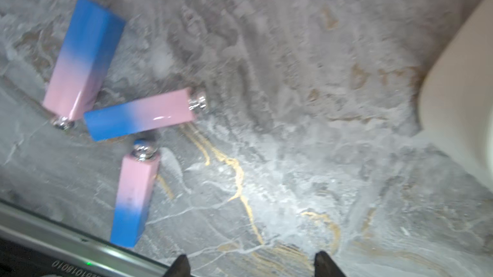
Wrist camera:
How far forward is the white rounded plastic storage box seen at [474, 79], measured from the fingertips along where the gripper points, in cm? I'd say 5.2 cm.
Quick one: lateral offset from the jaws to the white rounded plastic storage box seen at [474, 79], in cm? Roughly 11.6 cm to the right.
